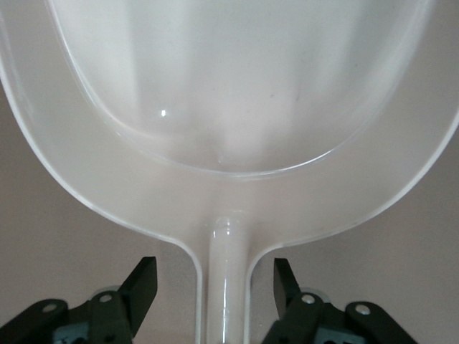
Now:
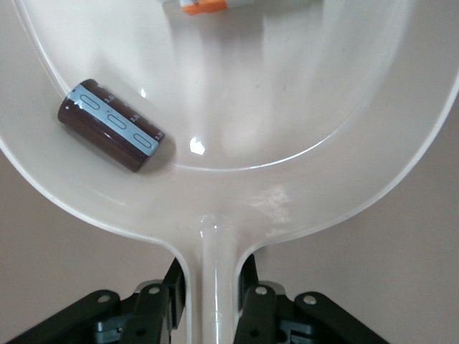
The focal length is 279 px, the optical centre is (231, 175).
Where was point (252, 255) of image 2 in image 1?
on the gripper
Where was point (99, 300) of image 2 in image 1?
on the gripper
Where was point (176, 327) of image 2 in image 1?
on the gripper
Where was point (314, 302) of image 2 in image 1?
on the gripper
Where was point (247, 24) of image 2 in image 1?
out of view
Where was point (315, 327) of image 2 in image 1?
on the gripper
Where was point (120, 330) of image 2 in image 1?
on the gripper
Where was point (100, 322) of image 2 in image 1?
on the gripper
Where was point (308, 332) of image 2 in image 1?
on the gripper
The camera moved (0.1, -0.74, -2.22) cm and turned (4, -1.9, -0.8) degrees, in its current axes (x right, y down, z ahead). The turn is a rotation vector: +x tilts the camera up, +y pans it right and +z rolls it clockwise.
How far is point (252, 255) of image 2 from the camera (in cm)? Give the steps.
Match in image 1: it moves with the camera, so can't triangulate
Depth ≈ 15.2 cm
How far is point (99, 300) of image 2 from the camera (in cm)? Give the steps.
Match in image 1: it moves with the camera, so can't triangulate
Depth ≈ 10.8 cm
